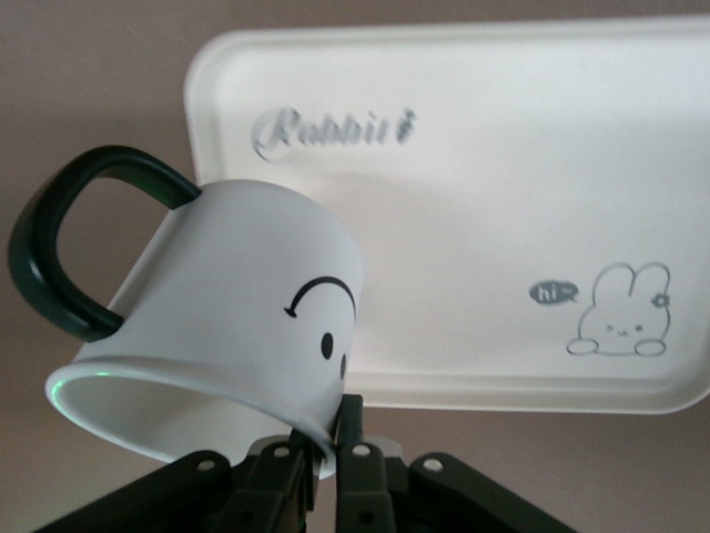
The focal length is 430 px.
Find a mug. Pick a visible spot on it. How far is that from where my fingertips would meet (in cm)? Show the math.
Where the fingertips would meet: at (331, 434), depth ≈ 16.4 cm
Mug: at (217, 349), depth ≈ 11.4 cm
Forward = object depth - fingertip depth = 11.4 - 16.4 = -5.0 cm
Right of the fingertips ≈ -2.7 cm
Down from the fingertips ≈ -4.2 cm
Total distance = √(forward² + right² + down²) = √((-5.0)² + (-2.7)² + (-4.2)²) = 7.1 cm
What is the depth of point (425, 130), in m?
0.223
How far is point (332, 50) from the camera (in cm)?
21.1
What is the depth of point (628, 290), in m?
0.250
